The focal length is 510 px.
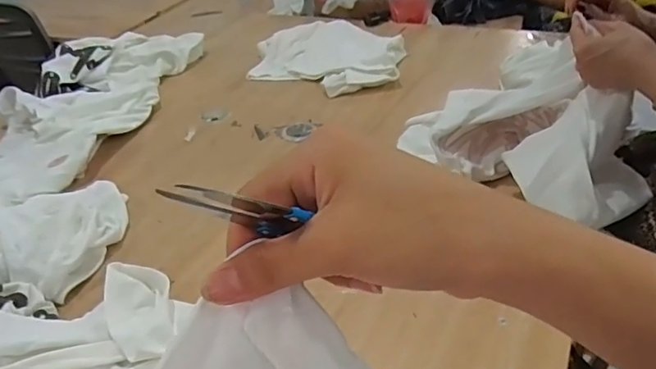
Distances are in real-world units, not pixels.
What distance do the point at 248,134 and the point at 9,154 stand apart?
1.384 ft

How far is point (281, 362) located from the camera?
207 mm

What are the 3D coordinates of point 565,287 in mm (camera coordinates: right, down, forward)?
(83, 36, 179)

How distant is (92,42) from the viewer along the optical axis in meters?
1.18

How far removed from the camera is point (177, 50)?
3.979ft

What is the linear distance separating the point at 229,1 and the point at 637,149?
1242mm

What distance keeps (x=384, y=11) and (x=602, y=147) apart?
0.86m

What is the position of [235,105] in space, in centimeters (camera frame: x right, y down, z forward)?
(-18.9, -16.2, 105.1)

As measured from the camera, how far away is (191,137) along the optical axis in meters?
0.96

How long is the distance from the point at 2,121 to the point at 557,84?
1036 mm

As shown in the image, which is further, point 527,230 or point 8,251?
point 8,251

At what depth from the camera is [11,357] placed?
1.744ft

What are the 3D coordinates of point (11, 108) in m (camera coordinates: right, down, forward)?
(-0.621, -0.149, 1.007)

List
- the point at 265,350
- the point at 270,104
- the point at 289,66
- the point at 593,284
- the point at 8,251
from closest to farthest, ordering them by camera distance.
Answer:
the point at 593,284 → the point at 265,350 → the point at 8,251 → the point at 270,104 → the point at 289,66

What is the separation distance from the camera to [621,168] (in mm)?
717

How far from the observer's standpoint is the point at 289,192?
0.657ft

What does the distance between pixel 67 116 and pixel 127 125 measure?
10.3 centimetres

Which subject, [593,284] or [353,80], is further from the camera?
[353,80]

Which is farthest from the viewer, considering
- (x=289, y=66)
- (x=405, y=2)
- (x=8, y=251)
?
(x=405, y=2)

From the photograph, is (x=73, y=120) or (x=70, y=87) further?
(x=70, y=87)

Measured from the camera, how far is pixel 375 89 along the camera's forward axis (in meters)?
1.07

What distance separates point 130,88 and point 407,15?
0.73 m

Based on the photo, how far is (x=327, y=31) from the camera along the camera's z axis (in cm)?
123.9
